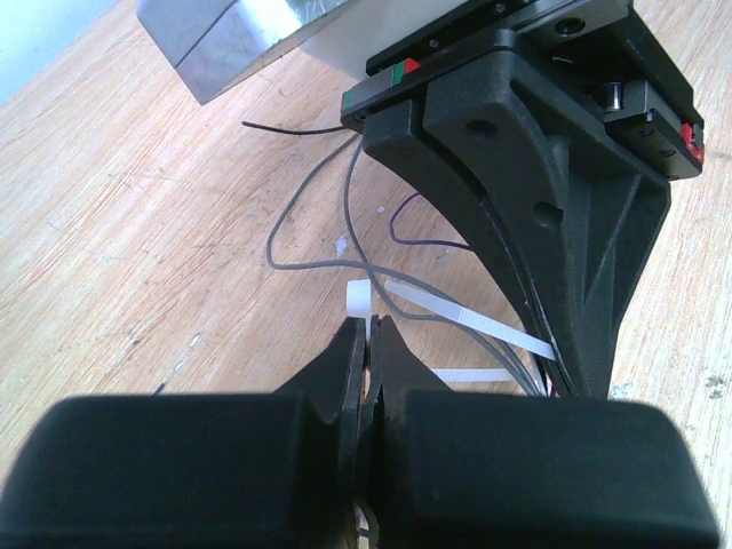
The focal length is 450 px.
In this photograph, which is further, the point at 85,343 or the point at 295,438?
the point at 85,343

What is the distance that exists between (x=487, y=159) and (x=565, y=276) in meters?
0.045

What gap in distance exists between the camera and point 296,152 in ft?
1.087

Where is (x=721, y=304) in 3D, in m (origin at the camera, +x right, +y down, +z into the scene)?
(0.170, 0.014, 0.212)

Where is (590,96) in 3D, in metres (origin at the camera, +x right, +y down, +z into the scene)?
(0.059, -0.047, 0.117)

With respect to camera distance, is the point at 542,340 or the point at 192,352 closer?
the point at 542,340

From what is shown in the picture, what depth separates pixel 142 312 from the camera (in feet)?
0.950

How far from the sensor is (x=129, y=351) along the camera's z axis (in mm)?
276

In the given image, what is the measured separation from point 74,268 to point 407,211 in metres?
0.245

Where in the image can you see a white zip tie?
(459, 313)

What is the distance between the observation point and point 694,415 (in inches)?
7.53

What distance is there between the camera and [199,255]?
302 mm

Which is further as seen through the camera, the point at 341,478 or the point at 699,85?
the point at 699,85

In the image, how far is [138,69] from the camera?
44.4 cm

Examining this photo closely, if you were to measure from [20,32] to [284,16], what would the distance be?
1.999 feet

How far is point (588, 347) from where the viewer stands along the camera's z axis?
0.465 ft

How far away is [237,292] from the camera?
28.0 centimetres

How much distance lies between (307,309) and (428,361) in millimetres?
78
